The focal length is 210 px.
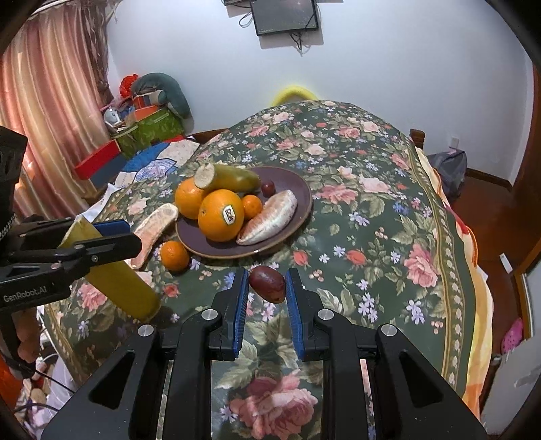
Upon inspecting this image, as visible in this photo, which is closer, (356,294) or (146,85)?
(356,294)

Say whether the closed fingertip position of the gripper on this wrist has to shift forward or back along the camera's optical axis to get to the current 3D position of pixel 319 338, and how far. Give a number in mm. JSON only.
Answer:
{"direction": "back", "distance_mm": 59}

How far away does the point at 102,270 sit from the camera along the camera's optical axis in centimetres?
11.9

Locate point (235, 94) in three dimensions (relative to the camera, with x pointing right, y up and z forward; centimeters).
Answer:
(-21.8, 97.6, 134.2)

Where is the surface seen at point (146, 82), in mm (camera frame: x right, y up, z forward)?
(-955, 1150, 1205)

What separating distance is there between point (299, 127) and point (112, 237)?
0.506 m

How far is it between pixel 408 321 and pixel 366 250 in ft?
0.311

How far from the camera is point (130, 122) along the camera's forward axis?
122.5 cm

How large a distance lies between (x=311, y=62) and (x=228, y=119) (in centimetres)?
79.3

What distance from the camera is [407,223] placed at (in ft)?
0.778

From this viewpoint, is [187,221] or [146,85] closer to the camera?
[187,221]

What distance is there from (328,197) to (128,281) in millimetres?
262

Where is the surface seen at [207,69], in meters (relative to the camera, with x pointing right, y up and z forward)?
(-0.427, 1.174, 1.221)

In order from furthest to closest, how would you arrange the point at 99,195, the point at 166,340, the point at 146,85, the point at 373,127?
the point at 146,85 → the point at 99,195 → the point at 373,127 → the point at 166,340

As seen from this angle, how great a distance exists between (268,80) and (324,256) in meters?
1.433

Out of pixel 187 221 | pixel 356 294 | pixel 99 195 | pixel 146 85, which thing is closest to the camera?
pixel 356 294

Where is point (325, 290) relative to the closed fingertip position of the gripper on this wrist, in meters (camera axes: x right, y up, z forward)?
(0.057, -0.026, 0.057)

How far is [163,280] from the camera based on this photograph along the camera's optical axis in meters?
0.229

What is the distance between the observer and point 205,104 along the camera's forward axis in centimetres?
144.9

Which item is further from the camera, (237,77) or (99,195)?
(237,77)

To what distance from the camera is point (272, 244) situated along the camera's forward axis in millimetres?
221

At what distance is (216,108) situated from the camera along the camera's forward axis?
4.785ft

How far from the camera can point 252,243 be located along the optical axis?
0.787ft

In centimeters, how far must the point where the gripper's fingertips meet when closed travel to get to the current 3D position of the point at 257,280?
1.2

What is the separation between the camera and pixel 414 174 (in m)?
0.340

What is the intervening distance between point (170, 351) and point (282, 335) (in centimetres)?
12.2

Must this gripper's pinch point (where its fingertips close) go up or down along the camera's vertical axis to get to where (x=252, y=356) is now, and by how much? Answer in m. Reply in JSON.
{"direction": "down", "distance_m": 0.074}
